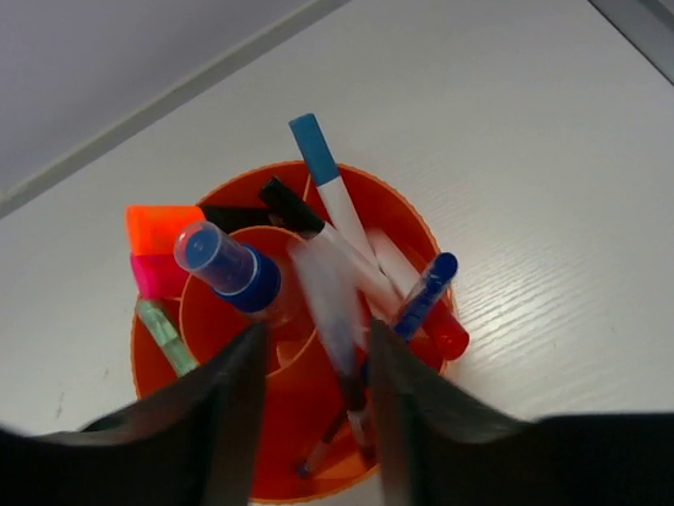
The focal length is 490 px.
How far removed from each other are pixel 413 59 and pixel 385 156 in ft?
0.262

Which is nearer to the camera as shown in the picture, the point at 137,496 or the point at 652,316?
the point at 137,496

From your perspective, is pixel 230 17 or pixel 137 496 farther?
pixel 230 17

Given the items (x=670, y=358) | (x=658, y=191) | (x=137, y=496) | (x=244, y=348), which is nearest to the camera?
(x=137, y=496)

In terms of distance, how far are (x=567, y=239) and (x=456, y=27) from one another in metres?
0.177

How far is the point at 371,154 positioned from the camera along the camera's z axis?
13.11 inches

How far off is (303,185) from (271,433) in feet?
0.359

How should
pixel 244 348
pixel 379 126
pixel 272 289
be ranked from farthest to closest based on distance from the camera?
pixel 379 126 > pixel 272 289 > pixel 244 348

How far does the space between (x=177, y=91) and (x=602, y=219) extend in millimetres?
342

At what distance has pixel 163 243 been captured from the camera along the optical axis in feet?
0.694

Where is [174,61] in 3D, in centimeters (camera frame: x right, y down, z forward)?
(-13.8, -16.2, 41.3)

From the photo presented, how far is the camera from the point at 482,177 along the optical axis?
0.304m

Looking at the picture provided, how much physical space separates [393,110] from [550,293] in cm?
16.2

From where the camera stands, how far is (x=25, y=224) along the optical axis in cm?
41.2

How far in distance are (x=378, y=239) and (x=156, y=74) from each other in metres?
0.297

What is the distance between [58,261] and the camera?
1.263ft

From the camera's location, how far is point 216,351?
0.190 metres

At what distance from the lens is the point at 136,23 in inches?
14.78

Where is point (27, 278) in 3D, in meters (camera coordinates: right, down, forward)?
(-0.252, 0.021, 0.389)

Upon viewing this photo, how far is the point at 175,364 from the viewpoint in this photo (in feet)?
0.724

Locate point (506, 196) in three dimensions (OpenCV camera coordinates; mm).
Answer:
(103, -34, 295)

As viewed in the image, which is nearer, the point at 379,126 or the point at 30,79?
the point at 379,126

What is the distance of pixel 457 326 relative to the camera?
0.167 meters
